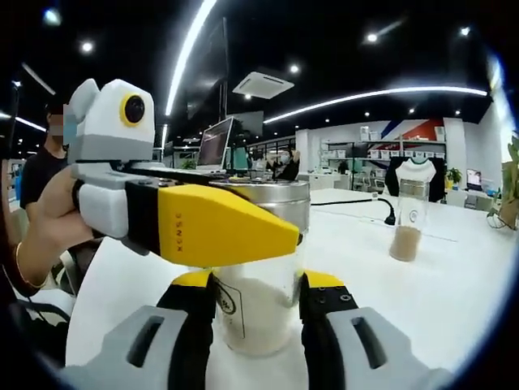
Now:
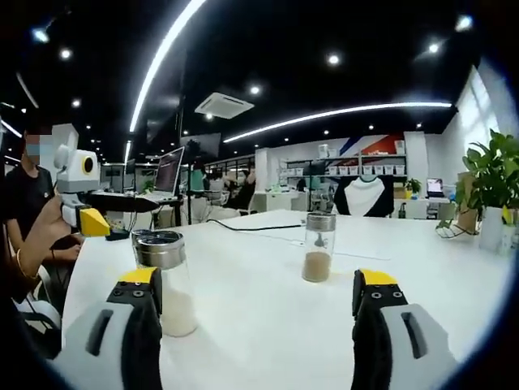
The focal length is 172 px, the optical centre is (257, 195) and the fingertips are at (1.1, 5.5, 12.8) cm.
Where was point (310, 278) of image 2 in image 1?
[401, 256]
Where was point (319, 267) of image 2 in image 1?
[410, 244]
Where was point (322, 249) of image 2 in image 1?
[411, 224]
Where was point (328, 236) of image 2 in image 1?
[419, 207]
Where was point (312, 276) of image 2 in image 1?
[403, 254]
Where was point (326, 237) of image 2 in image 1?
[416, 209]
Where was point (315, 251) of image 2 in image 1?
[406, 225]
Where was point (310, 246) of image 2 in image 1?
[400, 219]
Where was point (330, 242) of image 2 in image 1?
[418, 216]
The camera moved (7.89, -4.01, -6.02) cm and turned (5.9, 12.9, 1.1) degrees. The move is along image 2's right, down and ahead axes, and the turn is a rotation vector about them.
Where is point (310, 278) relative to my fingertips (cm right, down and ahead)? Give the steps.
Match in image 1: (401, 256)
Lens distortion: too large to triangulate
Depth ≈ 27.5 cm
Right of the camera ≈ 9.7 cm
Down from the camera ≈ 15.1 cm
From the fingertips = (right, down, depth) - fingertips = (9.7, 15.1, 27.5) - (1.1, 5.5, 12.8) = (8.6, 9.6, 14.7) cm
Is that point where the fingertips would close? no
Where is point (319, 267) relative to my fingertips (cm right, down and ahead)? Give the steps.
Match in image 1: (410, 244)
Lens distortion: too large to triangulate
Depth ≈ 27.0 cm
Right of the camera ≈ 10.9 cm
Down from the camera ≈ 12.8 cm
From the fingertips = (right, down, depth) - fingertips = (10.9, 12.8, 27.0) - (1.1, 5.5, 12.8) = (9.8, 7.3, 14.2) cm
Is that point where the fingertips would close? no
